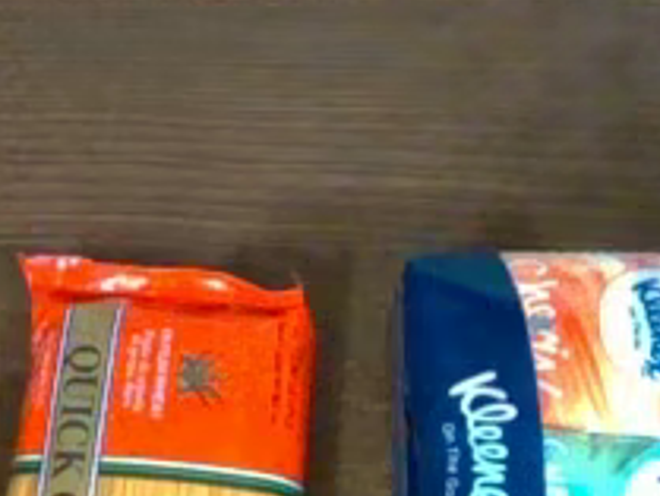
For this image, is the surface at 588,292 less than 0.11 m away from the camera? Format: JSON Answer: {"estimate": false}
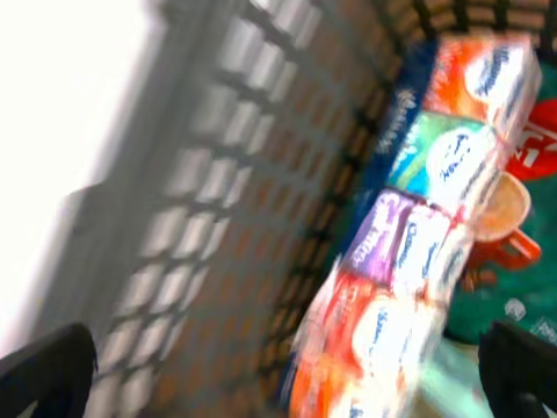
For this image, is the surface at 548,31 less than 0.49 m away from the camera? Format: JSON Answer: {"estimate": true}
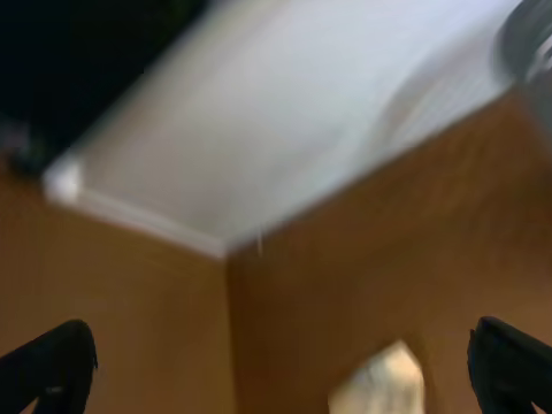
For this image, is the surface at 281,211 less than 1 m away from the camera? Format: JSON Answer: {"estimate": true}
